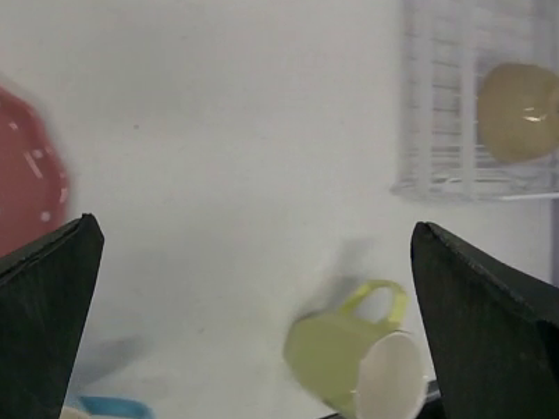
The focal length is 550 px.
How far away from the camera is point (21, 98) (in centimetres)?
37.6

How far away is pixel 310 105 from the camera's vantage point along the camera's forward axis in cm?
51.8

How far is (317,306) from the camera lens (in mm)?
542

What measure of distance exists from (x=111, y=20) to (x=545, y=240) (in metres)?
0.647

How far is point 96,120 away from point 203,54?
0.107m

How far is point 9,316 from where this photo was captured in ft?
0.329

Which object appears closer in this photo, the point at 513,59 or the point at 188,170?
the point at 188,170

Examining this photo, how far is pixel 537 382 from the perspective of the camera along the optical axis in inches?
3.22

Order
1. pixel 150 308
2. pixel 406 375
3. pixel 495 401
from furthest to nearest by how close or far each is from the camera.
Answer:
1. pixel 406 375
2. pixel 150 308
3. pixel 495 401

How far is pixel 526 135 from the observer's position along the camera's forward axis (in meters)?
0.570

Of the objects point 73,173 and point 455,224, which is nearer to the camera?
point 73,173

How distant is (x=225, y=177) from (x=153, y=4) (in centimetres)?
15.4

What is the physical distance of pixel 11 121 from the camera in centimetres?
36.4

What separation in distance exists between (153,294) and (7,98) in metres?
0.186

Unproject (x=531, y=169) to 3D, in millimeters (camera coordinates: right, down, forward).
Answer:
(343, -55, 735)

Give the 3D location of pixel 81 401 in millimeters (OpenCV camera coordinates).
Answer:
(-139, 134, 390)

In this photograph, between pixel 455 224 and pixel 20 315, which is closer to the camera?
pixel 20 315

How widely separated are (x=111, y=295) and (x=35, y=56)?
187 mm

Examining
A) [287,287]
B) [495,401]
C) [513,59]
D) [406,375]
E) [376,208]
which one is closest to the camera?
[495,401]

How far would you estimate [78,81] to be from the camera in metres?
0.396

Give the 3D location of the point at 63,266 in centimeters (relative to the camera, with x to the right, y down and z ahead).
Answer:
(-4.9, 1.3, 12.4)

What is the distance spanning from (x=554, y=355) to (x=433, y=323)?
0.057 m

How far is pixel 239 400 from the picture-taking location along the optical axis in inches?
19.69
